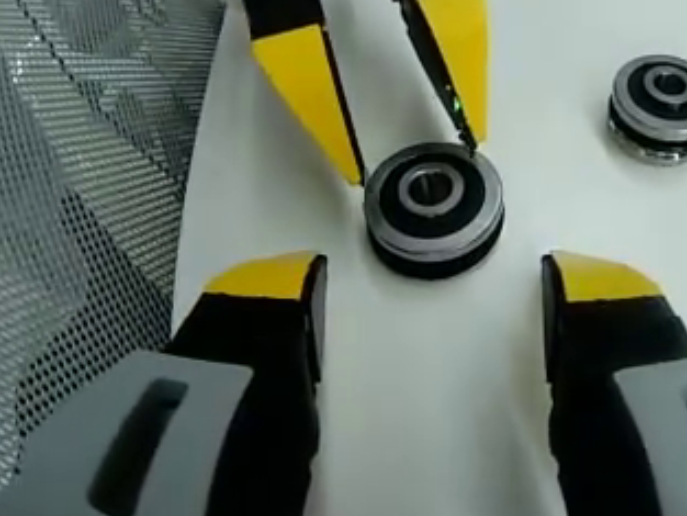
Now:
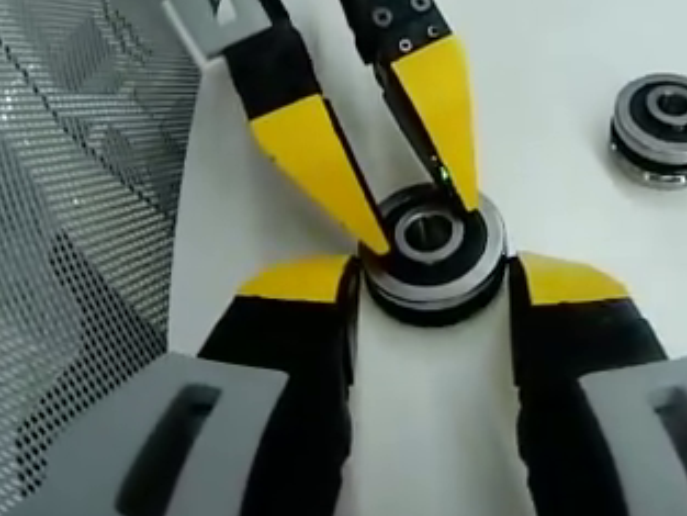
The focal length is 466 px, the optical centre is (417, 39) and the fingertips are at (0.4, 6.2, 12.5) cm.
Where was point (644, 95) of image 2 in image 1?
[642, 74]
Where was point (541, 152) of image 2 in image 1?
[543, 125]
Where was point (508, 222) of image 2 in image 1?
[504, 184]
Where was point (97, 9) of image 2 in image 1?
out of view
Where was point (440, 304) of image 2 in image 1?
[438, 256]
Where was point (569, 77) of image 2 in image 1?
[574, 51]
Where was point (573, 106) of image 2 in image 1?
[576, 81]
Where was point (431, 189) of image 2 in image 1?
[437, 148]
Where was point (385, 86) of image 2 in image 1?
[408, 19]
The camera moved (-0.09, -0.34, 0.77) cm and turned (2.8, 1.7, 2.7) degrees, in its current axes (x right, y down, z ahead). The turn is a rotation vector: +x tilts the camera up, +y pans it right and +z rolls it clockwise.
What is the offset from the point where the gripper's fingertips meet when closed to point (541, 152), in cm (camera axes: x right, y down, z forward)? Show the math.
Match in image 1: (543, 125)
Lens distortion: too large to triangulate
Estimated depth: about 16.3 cm
Right of the camera: about 4.5 cm
Down from the camera: about 4.1 cm
From the fingertips = (right, down, depth) - fingertips = (4.5, 4.1, 16.3) - (0.4, 6.2, 12.5) = (4.1, -2.1, 3.8) cm
Between the fingers? no
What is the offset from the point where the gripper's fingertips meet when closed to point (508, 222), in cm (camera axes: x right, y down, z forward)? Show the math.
Match in image 1: (504, 184)
Lens distortion: too large to triangulate
Estimated depth: about 14.0 cm
Right of the camera: about 2.9 cm
Down from the camera: about 5.9 cm
From the fingertips = (right, down, depth) - fingertips = (2.9, 5.9, 14.0) - (0.4, 6.2, 12.5) = (2.5, -0.3, 1.5) cm
Between the fingers? maybe
